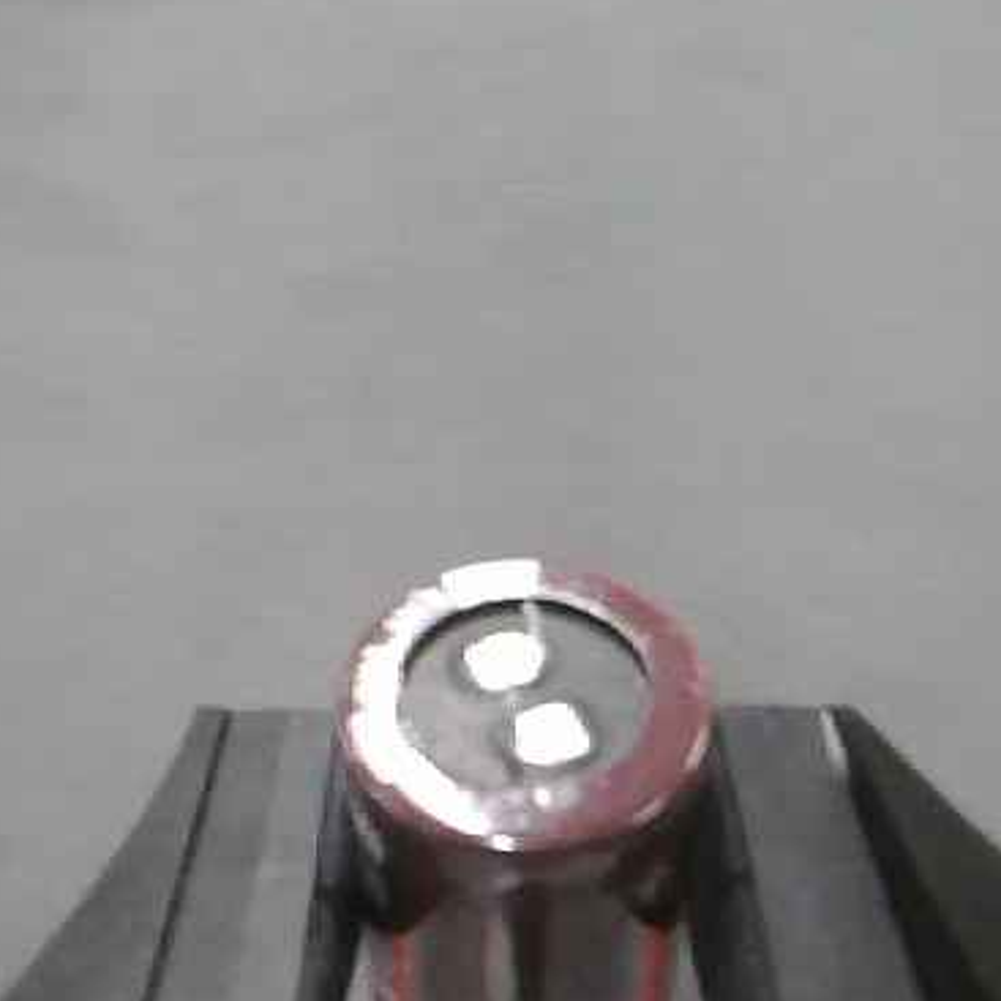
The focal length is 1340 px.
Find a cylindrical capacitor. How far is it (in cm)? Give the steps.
Location: (527, 710)
Edges: (354, 813), (674, 863)
Size in pixels = sqrt((674 - 354)^2 + (863 - 813)^2) = 324 px
Real size: about 2.5 cm
Distance from the camera = focal length * real size / size in pixels = 1340 * 2.5 / 324 = 10.3 cm
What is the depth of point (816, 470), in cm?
56.5
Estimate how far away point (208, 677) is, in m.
0.506
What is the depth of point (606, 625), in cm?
11.3
